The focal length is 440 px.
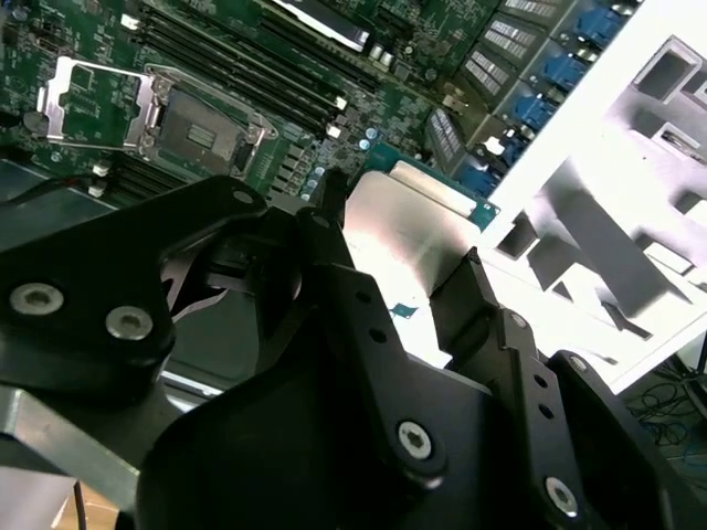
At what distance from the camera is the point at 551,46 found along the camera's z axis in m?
0.196

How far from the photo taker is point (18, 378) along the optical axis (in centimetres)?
6.2

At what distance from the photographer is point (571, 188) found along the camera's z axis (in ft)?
1.186

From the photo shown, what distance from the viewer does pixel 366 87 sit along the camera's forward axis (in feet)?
0.993

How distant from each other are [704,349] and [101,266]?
1.501m

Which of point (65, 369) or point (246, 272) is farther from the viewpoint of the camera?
point (246, 272)

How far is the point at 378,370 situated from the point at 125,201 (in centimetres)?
34.9

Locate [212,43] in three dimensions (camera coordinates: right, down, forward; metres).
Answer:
(-0.094, -0.147, 0.293)

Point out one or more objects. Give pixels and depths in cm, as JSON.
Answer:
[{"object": "cpu", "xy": [403, 236], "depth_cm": 15.1}]

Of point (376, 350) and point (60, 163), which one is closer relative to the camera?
point (376, 350)

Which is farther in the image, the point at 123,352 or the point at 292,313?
the point at 292,313

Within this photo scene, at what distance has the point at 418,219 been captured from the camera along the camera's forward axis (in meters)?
0.150

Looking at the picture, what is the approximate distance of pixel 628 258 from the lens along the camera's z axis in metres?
0.292

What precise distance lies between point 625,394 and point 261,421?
79.60 inches

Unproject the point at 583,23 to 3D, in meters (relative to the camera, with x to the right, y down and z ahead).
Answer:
(0.099, -0.102, 0.185)

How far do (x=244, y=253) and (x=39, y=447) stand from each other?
5.6 cm

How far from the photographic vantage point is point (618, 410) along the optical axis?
101mm

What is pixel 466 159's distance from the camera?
227mm
